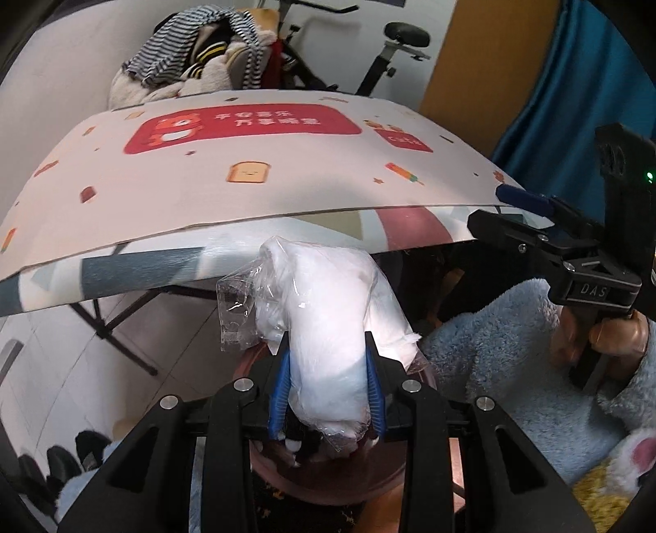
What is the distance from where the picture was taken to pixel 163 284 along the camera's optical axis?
0.155 m

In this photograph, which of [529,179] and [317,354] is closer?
[317,354]

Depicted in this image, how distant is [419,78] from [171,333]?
4.916 ft

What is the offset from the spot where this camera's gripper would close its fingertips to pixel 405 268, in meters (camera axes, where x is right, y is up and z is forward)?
(0.216, 0.047, 0.537)

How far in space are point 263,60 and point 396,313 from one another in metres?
0.966

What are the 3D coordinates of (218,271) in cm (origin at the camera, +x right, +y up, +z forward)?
(-7.7, 0.1, 16.9)

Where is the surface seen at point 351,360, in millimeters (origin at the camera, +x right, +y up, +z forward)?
(10, -34, 95)

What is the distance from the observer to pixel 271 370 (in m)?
0.080

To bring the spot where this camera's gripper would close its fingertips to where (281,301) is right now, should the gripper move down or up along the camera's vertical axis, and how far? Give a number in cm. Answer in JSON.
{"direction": "up", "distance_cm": 2.1}

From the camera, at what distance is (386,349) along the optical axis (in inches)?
4.60

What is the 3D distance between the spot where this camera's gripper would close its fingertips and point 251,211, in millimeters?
125

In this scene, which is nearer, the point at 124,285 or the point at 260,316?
the point at 260,316

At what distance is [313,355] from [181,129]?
0.382m

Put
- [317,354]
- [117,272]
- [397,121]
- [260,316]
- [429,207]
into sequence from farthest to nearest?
[397,121] → [429,207] → [117,272] → [260,316] → [317,354]

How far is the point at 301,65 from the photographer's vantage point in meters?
0.907

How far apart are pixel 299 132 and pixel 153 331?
0.628 m

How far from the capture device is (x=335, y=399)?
9.0cm

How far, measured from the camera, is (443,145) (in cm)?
42.5

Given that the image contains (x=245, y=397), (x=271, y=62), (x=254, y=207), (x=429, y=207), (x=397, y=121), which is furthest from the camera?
(x=271, y=62)

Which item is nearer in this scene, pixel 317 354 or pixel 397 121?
pixel 317 354

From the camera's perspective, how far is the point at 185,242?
17.0 centimetres

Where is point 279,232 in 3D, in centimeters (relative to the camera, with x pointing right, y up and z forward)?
(-3.7, 3.1, 19.3)

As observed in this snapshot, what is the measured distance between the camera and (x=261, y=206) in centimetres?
20.5

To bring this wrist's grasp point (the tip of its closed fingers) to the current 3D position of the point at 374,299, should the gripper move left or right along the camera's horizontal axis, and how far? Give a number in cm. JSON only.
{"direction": "right", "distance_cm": 2.5}

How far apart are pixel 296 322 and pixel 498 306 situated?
0.988 feet

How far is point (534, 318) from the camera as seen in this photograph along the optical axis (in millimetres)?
214

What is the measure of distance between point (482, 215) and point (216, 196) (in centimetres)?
20.8
